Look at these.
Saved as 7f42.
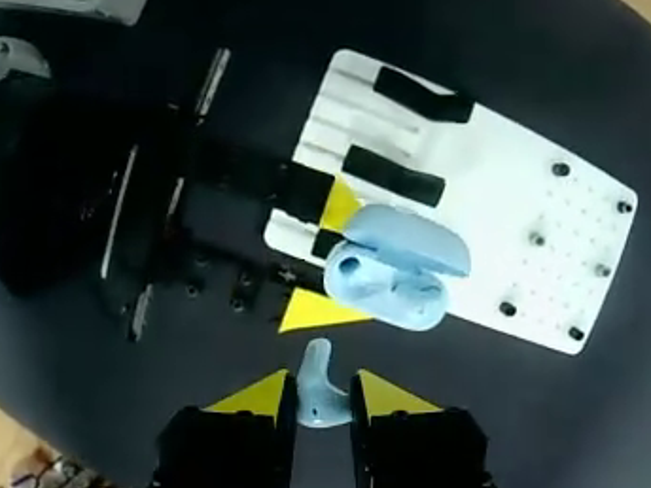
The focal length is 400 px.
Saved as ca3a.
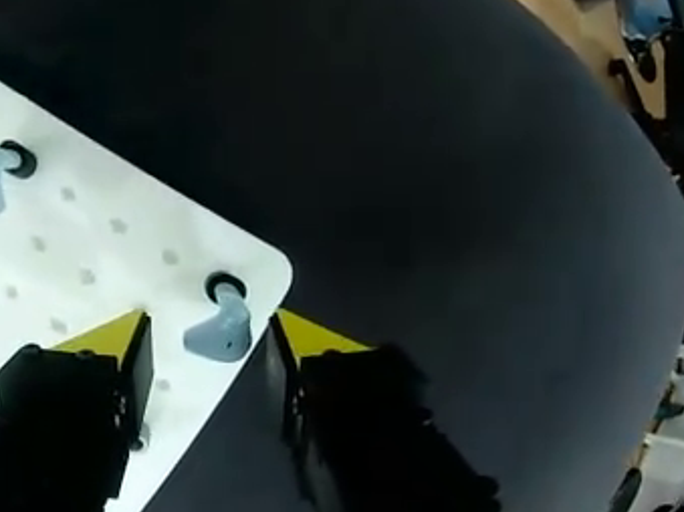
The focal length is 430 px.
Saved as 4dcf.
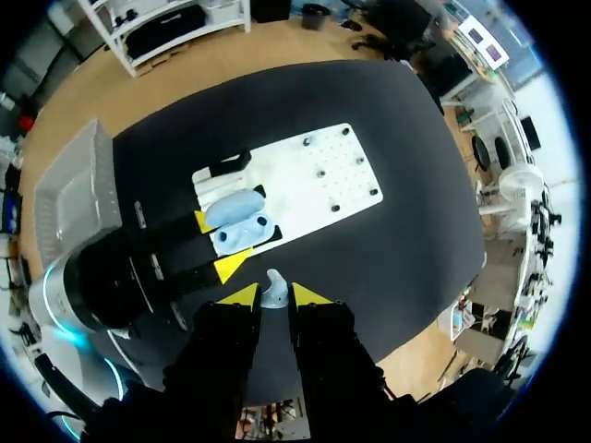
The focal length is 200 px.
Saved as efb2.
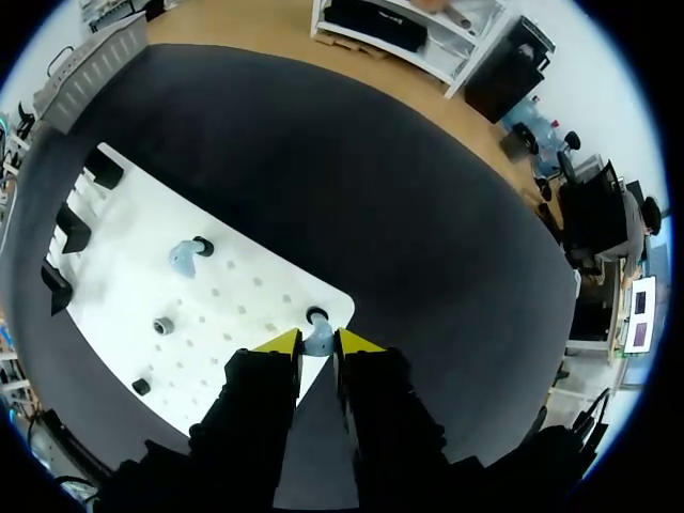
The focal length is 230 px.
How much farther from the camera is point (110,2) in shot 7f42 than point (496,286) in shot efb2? 6.7 centimetres
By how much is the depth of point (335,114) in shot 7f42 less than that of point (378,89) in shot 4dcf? 7.1 centimetres
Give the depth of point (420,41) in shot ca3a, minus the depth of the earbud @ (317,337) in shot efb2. 6.6 centimetres
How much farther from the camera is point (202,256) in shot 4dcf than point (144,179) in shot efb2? 16.1 centimetres
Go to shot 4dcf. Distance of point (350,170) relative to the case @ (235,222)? 24.3 centimetres
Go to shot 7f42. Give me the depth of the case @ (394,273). 14.8 centimetres
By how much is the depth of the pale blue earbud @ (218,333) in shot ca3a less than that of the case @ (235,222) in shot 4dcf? 4.2 centimetres
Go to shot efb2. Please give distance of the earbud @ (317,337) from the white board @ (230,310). 5.8 centimetres
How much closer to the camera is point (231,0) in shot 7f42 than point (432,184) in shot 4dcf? 6.4 centimetres
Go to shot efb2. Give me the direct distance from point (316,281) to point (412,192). 10.0 centimetres
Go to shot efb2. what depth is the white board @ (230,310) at 12.6 centimetres
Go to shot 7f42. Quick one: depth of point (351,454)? 33.1 centimetres
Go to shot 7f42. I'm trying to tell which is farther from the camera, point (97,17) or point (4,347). point (4,347)
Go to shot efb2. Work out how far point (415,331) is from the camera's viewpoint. 14.4 centimetres
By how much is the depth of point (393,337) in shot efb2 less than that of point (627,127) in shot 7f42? 13.8 centimetres
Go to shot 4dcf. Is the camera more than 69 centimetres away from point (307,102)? no
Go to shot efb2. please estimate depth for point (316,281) 13.6 centimetres
